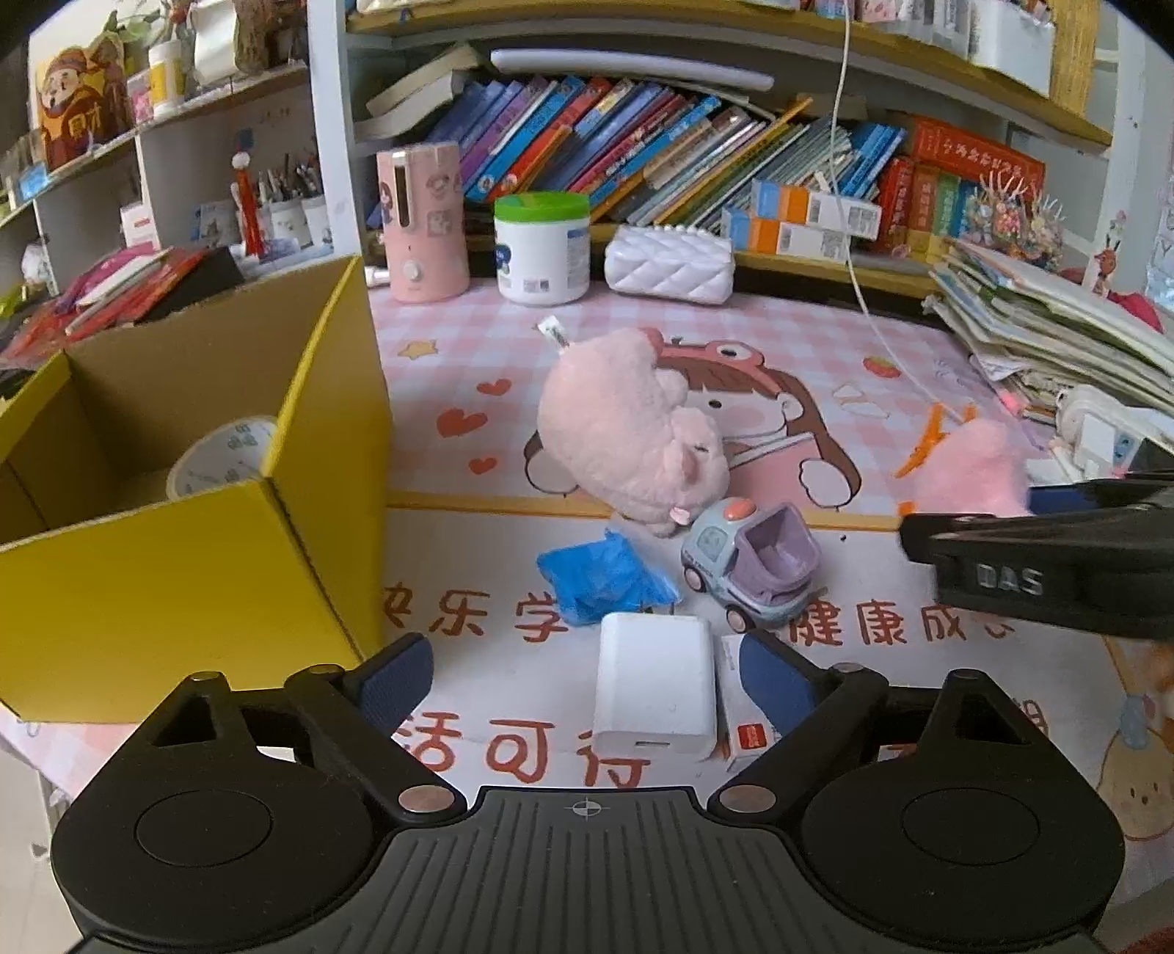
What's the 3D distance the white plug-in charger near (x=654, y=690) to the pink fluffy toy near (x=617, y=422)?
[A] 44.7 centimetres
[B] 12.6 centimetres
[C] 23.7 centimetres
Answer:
B
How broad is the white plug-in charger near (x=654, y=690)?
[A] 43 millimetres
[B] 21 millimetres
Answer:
A
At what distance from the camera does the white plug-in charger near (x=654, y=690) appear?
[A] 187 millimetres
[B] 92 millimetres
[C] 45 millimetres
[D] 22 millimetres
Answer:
A
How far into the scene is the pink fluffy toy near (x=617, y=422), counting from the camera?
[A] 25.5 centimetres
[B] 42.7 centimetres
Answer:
A
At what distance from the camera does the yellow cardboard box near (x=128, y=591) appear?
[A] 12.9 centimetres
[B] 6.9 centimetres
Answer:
A
